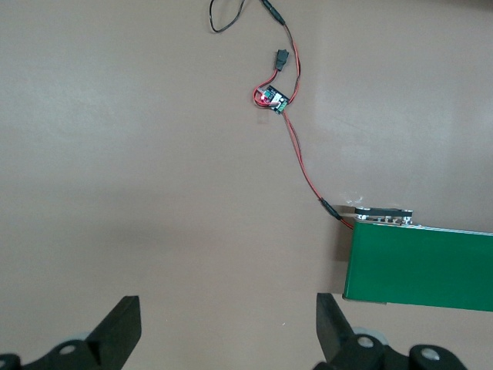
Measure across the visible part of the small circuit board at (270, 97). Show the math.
Real size ≈ 5.0 cm
Edges: (263, 92), (284, 107)
Size in the image = √((284 − 263)² + (107 − 92)²) = 26 px
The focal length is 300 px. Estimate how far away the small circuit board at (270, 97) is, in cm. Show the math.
Depth = focal length × real size / size in the image = 300 × 5.0 / 26 = 57.7 cm
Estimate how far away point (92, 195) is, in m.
0.600
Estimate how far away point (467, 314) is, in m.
0.644
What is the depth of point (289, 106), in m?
0.587
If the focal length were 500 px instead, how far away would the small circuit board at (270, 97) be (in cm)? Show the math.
Depth = focal length × real size / size in the image = 500 × 5.0 / 26 = 96.2 cm
